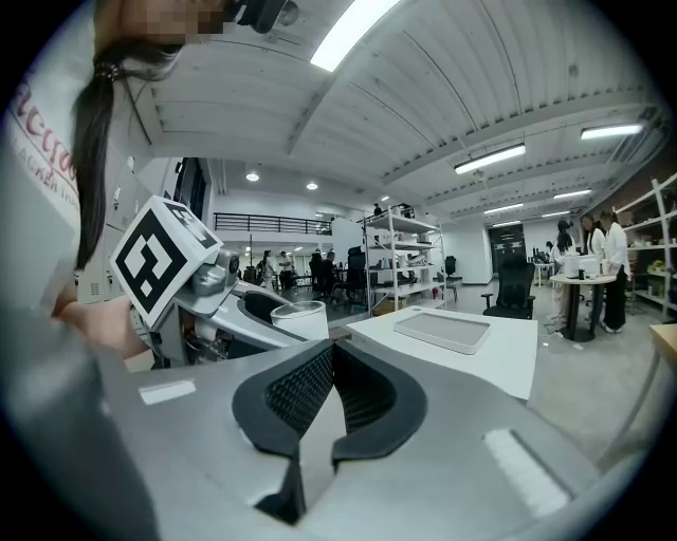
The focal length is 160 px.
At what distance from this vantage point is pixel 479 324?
470 mm

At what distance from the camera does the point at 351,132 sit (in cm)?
155.1

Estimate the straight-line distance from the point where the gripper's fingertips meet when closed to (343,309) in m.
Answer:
2.61

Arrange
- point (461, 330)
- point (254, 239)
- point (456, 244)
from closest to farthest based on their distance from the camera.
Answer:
point (461, 330), point (456, 244), point (254, 239)

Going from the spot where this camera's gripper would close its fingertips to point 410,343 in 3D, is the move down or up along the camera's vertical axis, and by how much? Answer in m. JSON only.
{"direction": "down", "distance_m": 0.213}

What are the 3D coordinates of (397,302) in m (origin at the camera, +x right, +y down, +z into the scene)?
(0.703, 0.442, 1.852)

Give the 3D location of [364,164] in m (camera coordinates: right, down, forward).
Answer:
(0.386, -1.576, 2.206)

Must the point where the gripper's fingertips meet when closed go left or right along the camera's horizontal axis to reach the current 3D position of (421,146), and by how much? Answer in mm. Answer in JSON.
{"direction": "right", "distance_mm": 1117}

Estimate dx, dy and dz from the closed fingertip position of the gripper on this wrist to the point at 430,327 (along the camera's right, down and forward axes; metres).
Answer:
(0.369, 0.190, 0.461)

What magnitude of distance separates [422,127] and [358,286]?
7.676 ft

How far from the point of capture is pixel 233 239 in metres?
5.15

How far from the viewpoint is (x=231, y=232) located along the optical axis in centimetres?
511.2

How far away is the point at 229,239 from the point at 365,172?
518.0 centimetres

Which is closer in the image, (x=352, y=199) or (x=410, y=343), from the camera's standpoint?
(x=410, y=343)

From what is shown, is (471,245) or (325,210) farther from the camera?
(325,210)

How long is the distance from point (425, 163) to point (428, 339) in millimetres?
2389

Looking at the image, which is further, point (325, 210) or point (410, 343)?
point (325, 210)

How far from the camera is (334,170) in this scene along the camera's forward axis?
7.039 ft

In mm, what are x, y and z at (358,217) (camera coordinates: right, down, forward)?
(772, -2033, 6394)

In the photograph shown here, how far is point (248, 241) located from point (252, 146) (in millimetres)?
4654

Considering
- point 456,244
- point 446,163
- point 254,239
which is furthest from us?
point 254,239

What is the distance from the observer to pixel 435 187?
288.7 centimetres

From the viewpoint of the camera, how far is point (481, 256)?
381.1 centimetres

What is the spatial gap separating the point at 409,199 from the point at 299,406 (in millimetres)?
3736

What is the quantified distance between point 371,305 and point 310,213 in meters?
5.17

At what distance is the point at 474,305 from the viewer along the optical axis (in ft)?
8.44

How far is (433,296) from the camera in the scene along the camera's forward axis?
3055 millimetres
